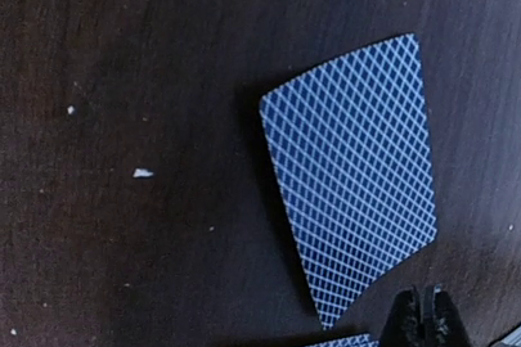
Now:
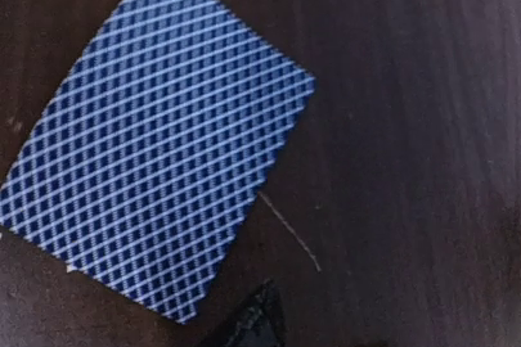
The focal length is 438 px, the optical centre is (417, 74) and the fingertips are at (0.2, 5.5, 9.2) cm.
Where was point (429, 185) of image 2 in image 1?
[454, 194]
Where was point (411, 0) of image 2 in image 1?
[498, 29]
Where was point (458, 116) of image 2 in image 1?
[492, 141]
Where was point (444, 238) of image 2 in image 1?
[446, 245]
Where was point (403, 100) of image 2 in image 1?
[465, 112]
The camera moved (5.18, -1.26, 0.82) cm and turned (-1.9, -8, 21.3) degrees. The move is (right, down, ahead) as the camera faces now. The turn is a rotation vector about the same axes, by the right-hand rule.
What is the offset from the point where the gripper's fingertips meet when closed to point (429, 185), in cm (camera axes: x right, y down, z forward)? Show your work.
Same point in image 1: (454, 194)
Lens distortion: small
Corrected for the turn = (454, 194) rotated by (1.9, 8, -21.3) degrees = (555, 149)
Shift in x = 555 - 429 = 126 px
Pixels from centre = 555 - 417 = 138 px
Depth = (focal length * move right - pixels from centre * move ahead) / shift = (438 * 5.18 - 138 * 0.82) / 126 = (2268.84 - 113.16) / 126 = 2155.68 / 126 = 17.1 cm
Right of the camera = (x - centre x) * depth / focal length = (429 - 417) * 17.1 / 438 = 0.5 cm
Down from the camera = (y - centre y) * depth / focal length = (185 - 74) * 17.1 / 438 = 4.3 cm
From the fingertips = (right, down, depth) - fingertips = (0.5, 4.3, 17.1) - (0.2, 5.5, 9.2) = (0.3, -1.2, 7.9) cm
Would closing now pinch that exact spot? no
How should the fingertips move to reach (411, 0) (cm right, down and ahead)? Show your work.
Same point in image 1: (498, 29)
Lens distortion: small
Corrected for the turn = (498, 29) rotated by (1.9, 8, -21.3) degrees = (537, -26)
Shift in x = 537 - 411 = 126 px
Pixels from centre = 537 - 417 = 120 px
Depth = (focal length * move right - pixels from centre * move ahead) / shift = (438 * 5.18 - 120 * 0.82) / 126 = (2268.84 - 98.4) / 126 = 2170.44 / 126 = 17.2 cm
Right of the camera = (x - centre x) * depth / focal length = (411 - 417) * 17.2 / 438 = -0.2 cm
Down from the camera = (y - centre y) * depth / focal length = (0 - 74) * 17.2 / 438 = -2.9 cm
From the fingertips = (right, down, depth) - fingertips = (-0.2, -2.9, 17.2) - (0.2, 5.5, 9.2) = (-0.4, -8.4, 8.0) cm
Would closing now pinch that exact spot? no
